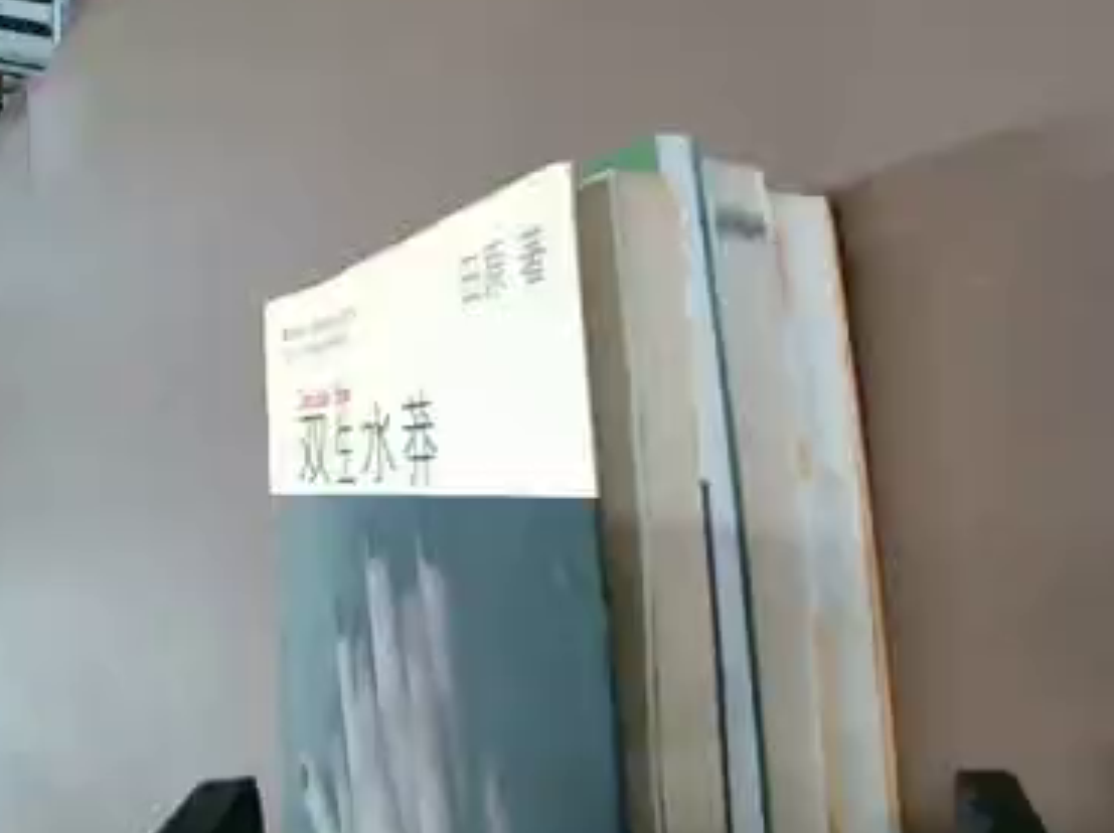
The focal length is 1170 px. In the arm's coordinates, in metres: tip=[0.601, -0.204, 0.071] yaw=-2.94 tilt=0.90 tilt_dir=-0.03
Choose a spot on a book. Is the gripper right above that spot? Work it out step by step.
Book: at (442, 641)
Going straight down, the gripper lands at: (952, 704)
Offset right in the image ≈ -0.074 m
Offset up in the image ≈ 0.008 m
Image right, in the arm's axes = (cos(yaw), sin(yaw)) = (cos(-2.94), sin(-2.94)) = (-0.980, -0.200)
Image up, in the arm's axes = (-sin(yaw), cos(yaw)) = (0.200, -0.980)
Move = offset right × image right + offset up × image up = -0.074 × (-0.980, -0.200) + 0.008 × (0.200, -0.980) = (0.074, 0.007) m
New position = tip + move = (0.601, -0.204) + (0.074, 0.007) = (0.675, -0.197) m
Length of the move = √(0.074² + 0.007²) = 0.074 m
Lined up (within 0.02 m)? 0.074 ≥ 0.02, so no
